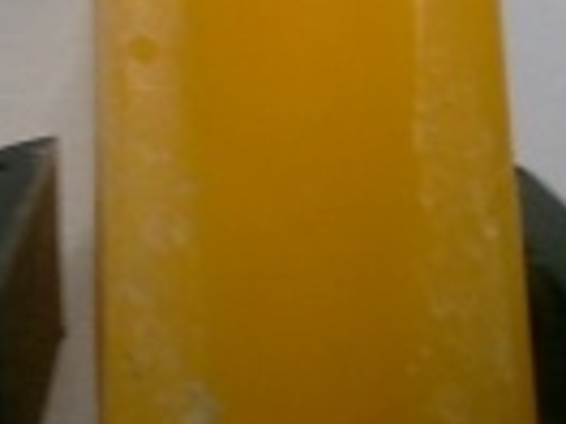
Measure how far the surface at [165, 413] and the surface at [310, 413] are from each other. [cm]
Around 1.1 centimeters.
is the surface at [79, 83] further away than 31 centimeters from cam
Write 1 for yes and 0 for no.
0
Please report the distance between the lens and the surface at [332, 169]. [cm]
Around 7.7 centimeters.
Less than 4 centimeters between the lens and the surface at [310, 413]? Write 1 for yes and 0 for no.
0
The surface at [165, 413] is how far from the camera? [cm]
Around 7.1 centimeters.
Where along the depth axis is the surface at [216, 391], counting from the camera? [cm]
Around 7.2 centimeters.
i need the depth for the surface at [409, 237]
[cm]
Around 7.7 centimeters.
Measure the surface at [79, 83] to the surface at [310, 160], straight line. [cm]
Around 6.5 centimeters.
